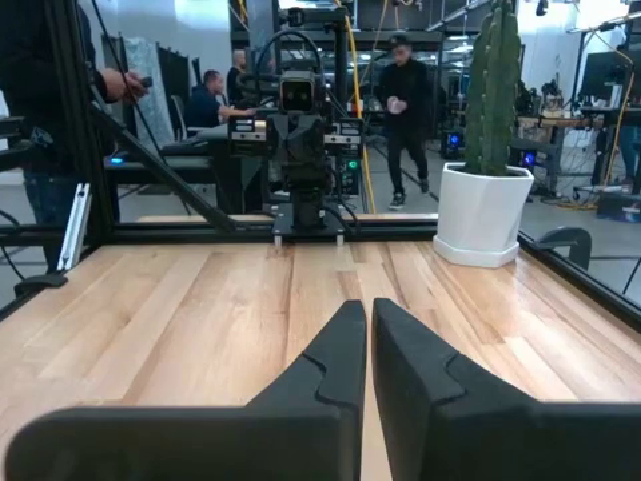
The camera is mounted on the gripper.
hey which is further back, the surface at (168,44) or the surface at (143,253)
surface at (168,44)
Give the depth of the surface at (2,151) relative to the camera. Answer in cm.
76.2
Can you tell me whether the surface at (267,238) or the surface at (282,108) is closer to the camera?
surface at (282,108)
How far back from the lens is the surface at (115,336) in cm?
47.2
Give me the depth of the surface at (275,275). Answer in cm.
62.9
